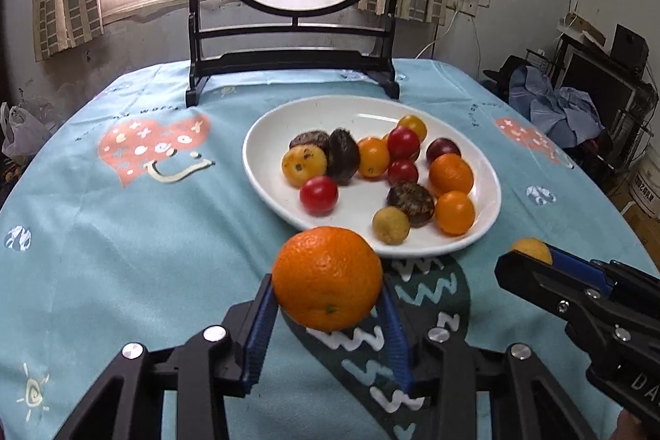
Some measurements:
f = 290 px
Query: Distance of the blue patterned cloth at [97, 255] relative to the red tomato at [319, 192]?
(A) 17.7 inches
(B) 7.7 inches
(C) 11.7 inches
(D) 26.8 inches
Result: B
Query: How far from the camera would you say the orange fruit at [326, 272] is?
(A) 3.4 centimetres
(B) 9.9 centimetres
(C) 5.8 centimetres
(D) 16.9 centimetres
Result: B
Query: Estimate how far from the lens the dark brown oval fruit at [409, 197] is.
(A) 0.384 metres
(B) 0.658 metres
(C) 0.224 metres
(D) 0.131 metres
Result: C
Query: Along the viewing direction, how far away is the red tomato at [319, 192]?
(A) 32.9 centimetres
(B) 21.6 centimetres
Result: B
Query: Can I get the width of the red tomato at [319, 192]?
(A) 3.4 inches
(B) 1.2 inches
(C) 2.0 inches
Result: B
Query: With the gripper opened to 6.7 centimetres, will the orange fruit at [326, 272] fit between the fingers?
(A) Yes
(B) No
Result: A
